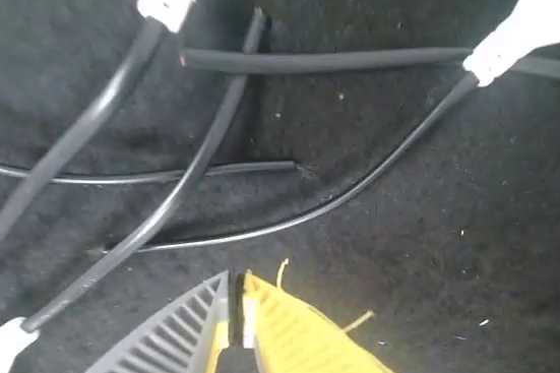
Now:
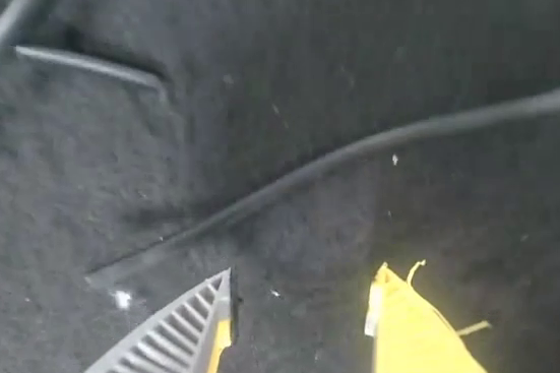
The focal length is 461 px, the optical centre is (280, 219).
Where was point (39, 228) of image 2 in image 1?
hidden
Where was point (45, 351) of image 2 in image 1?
out of view
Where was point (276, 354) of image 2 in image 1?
out of view
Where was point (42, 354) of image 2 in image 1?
out of view
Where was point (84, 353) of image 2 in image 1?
out of view
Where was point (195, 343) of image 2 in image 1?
on the gripper
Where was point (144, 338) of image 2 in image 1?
on the gripper
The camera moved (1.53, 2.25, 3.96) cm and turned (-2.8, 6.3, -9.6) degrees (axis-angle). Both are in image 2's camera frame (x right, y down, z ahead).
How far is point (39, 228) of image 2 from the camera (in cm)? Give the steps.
Same point in image 1: hidden, so can't triangulate
Depth ≈ 12.6 cm
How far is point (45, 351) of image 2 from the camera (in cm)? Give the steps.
Same point in image 1: out of view, so can't triangulate
Depth ≈ 14.5 cm
